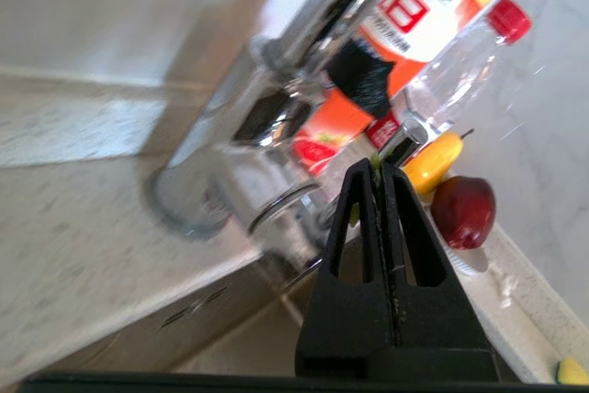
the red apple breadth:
7.4 cm
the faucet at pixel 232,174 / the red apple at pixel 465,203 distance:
32.8 cm
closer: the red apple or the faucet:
The faucet
